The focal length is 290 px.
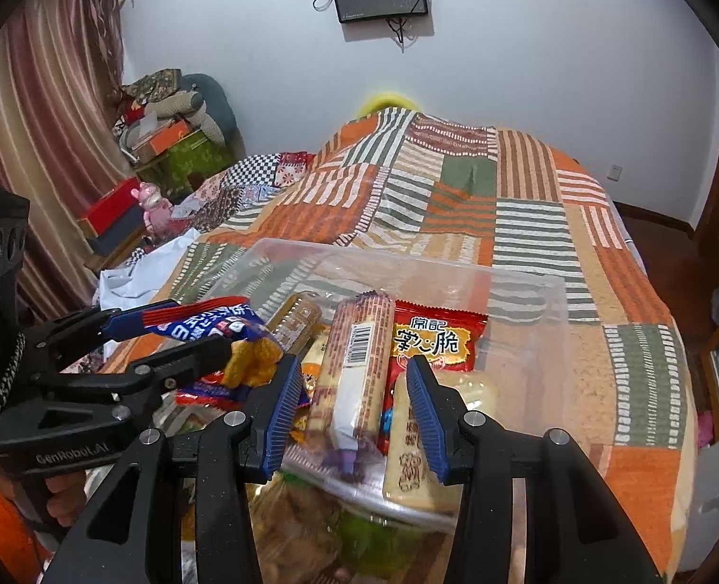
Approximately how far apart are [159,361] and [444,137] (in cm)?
62.7

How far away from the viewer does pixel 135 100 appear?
1.14 meters

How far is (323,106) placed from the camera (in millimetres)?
1287

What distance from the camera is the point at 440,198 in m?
0.46

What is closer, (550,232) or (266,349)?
(266,349)

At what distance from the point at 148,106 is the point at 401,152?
168.0 cm

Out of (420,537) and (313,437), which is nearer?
(420,537)

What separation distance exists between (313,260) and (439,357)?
0.13m

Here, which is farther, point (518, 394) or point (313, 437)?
point (518, 394)

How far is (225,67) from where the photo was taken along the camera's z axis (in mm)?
1149

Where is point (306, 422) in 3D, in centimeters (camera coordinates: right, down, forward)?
(-3.3, 8.1, 16.8)

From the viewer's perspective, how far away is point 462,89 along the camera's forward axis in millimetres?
1068

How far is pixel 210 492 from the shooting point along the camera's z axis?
0.05 m

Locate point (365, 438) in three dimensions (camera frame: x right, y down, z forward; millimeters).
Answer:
(4, 78, 143)

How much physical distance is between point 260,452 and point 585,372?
23.2 centimetres

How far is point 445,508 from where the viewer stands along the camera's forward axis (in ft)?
0.37

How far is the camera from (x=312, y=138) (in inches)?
56.71

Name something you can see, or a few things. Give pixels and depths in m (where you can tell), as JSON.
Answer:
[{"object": "long biscuit sleeve", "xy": [360, 358], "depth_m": 0.174}, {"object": "clear bin", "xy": [526, 318]}, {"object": "patchwork bedspread", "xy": [575, 242], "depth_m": 0.331}]
